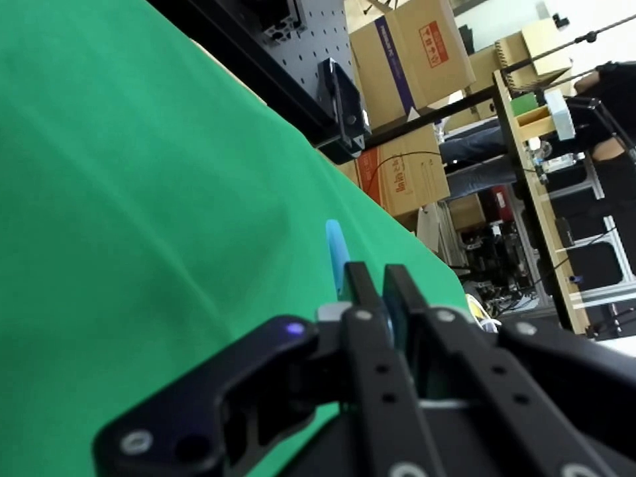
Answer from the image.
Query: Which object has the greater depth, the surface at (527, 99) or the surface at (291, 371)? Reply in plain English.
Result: Comparing the surface at (291, 371) and the surface at (527, 99), the more distant object is the surface at (527, 99).
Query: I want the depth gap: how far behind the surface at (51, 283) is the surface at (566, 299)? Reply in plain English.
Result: The extra depth of the surface at (566, 299) over the surface at (51, 283) is 1.85 m.
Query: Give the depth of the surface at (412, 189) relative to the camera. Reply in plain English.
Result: In this image, the depth of the surface at (412, 189) is roughly 2.50 m.
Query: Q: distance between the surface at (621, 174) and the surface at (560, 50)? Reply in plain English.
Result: The surface at (621, 174) and the surface at (560, 50) are 1.02 m apart.
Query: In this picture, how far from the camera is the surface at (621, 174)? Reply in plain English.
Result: In this image, the depth of the surface at (621, 174) is roughly 3.11 m.
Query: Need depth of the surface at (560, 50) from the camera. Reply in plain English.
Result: From the viewpoint of this photo, the surface at (560, 50) is 3.50 m away.
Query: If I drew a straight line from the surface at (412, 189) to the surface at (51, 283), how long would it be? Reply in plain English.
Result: Taking depth into account, the surface at (412, 189) and the surface at (51, 283) are 2.40 m apart.
